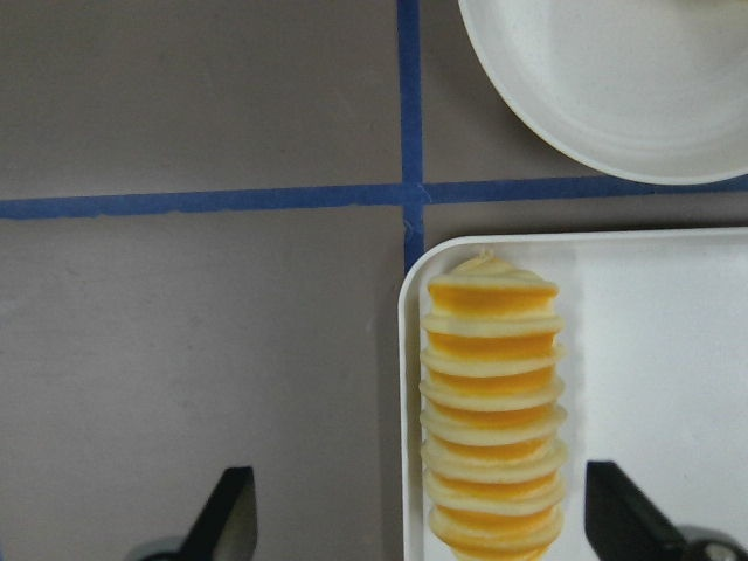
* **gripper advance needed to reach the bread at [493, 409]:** 0.074 m
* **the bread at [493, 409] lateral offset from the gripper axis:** 0.039 m right
